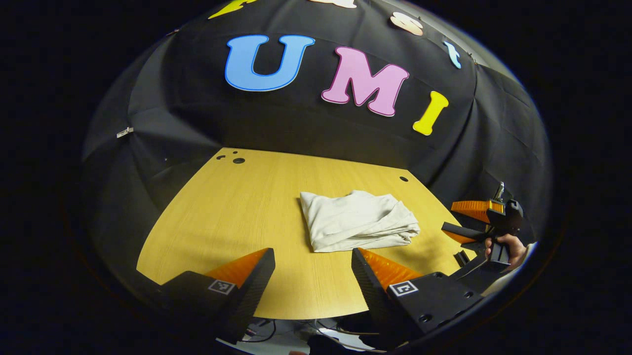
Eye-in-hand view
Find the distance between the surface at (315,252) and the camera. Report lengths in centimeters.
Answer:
32.7 cm
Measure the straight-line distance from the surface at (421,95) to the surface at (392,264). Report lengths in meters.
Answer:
0.661 m
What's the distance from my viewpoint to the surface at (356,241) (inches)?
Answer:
14.0 in
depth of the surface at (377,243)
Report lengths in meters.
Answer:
0.361 m
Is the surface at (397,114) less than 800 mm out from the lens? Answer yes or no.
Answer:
Yes
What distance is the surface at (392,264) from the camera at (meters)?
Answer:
0.101 m
